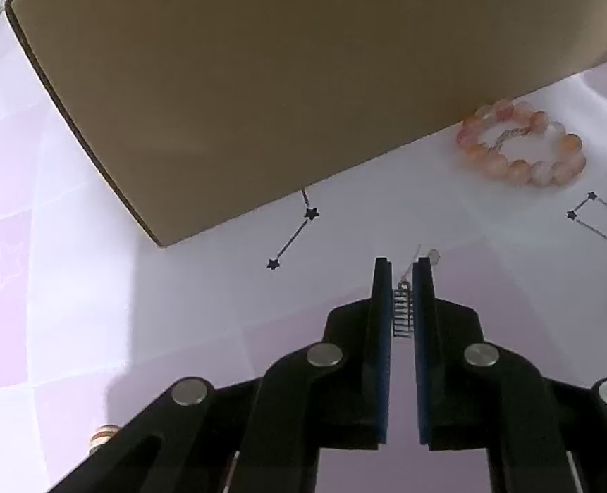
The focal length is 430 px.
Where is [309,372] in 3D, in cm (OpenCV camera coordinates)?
(0.0, 2.4, 8.1)

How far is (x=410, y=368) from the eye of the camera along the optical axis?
5.43 inches

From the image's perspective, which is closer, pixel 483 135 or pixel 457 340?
pixel 457 340

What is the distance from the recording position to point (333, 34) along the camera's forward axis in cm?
11.5

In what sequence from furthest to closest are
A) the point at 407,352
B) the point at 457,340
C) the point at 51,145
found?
the point at 51,145
the point at 407,352
the point at 457,340

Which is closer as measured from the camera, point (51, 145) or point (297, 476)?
point (297, 476)

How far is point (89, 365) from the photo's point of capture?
0.511ft

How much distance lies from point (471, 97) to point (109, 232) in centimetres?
17.1

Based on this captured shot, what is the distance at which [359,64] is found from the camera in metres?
0.128

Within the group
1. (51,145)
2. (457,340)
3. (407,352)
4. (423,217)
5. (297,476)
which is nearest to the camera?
(297,476)

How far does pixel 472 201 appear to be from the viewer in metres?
0.163

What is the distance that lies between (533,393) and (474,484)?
71mm

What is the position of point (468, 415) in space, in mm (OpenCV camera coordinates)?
(27, 31, 70)

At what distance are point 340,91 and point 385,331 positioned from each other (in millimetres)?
82

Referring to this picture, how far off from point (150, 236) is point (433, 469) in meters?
0.131

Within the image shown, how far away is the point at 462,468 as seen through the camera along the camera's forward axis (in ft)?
0.389

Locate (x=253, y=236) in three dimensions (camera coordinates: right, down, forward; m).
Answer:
(-0.020, -0.003, 0.171)

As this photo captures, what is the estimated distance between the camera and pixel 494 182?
0.165 metres

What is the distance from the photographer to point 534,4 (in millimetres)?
128

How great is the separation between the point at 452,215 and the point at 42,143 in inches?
9.21

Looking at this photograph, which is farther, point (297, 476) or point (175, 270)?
point (175, 270)

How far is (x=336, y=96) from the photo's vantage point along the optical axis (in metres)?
0.137

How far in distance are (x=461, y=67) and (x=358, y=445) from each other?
5.43 inches
